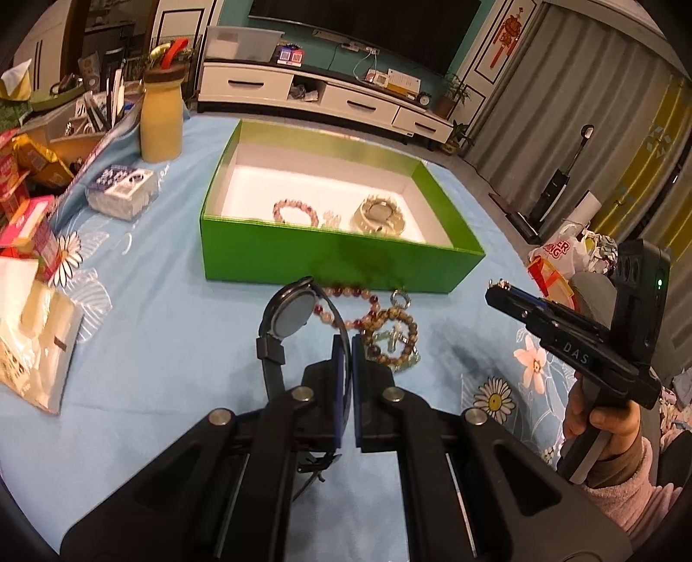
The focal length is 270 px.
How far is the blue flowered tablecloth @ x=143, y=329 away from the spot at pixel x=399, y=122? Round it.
about 216cm
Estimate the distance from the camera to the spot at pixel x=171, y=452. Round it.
about 5cm
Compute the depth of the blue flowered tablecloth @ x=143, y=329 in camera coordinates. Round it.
about 16cm
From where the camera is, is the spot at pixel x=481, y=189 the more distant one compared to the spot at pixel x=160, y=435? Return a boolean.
true
